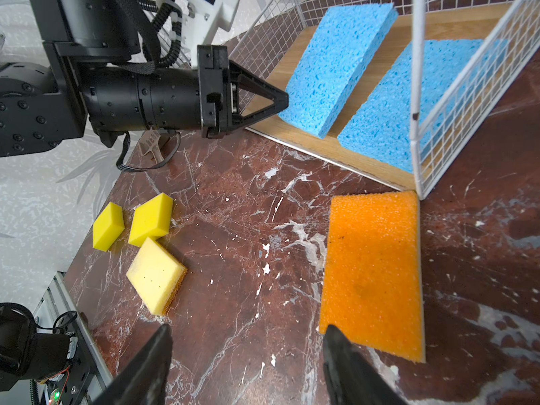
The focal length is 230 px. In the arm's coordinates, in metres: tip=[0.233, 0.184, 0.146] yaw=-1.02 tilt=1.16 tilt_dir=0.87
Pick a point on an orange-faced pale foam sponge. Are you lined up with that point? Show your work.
Orange-faced pale foam sponge: pixel (373, 304)
Where the gripper would land, going straight down: (341, 349)
Offset right in the image ≈ 0.036 m
Offset up in the image ≈ 0.026 m
Image right, in the arm's axes = (cos(yaw), sin(yaw)) = (cos(-1.02), sin(-1.02)) = (0.523, -0.852)
Image up, in the arm's axes = (-sin(yaw), cos(yaw)) = (0.852, 0.523)
Move = offset right × image right + offset up × image up = 0.036 × (0.523, -0.852) + 0.026 × (0.852, 0.523) = (0.041, -0.017) m
Target = tip + move = (0.233, 0.184) + (0.041, -0.017) = (0.274, 0.167) m
Distance to move = √(0.041² + (-0.017)²) = 0.044 m
Lined up (within 0.02 m)? 0.044 ≥ 0.02, so no
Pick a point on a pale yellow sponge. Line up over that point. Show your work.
Pale yellow sponge: pixel (155, 273)
Where the gripper would land, going straight down: (341, 349)
Offset right in the image ≈ -0.245 m
Offset up in the image ≈ 0.100 m
Image right, in the arm's axes = (cos(yaw), sin(yaw)) = (cos(-1.02), sin(-1.02)) = (0.523, -0.852)
Image up, in the arm's axes = (-sin(yaw), cos(yaw)) = (0.852, 0.523)
Move = offset right × image right + offset up × image up = -0.245 × (0.523, -0.852) + 0.100 × (0.852, 0.523) = (-0.043, 0.261) m
Target = tip + move = (0.233, 0.184) + (-0.043, 0.261) = (0.190, 0.445) m
Distance to move = √((-0.043)² + 0.261²) = 0.265 m
Lined up before the move (within 0.02 m)? 0.265 ≥ 0.02, so no
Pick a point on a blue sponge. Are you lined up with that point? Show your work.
Blue sponge: pixel (352, 30)
Where the gripper would land, going straight down: (341, 349)
Offset right in the image ≈ 0.095 m
Offset up in the image ≈ 0.248 m
Image right, in the arm's axes = (cos(yaw), sin(yaw)) = (cos(-1.02), sin(-1.02)) = (0.523, -0.852)
Image up, in the arm's axes = (-sin(yaw), cos(yaw)) = (0.852, 0.523)
Move = offset right × image right + offset up × image up = 0.095 × (0.523, -0.852) + 0.248 × (0.852, 0.523) = (0.261, 0.049) m
Target = tip + move = (0.233, 0.184) + (0.261, 0.049) = (0.494, 0.233) m
Distance to move = √(0.261² + 0.049²) = 0.266 m
Lined up (within 0.02 m)? 0.266 ≥ 0.02, so no
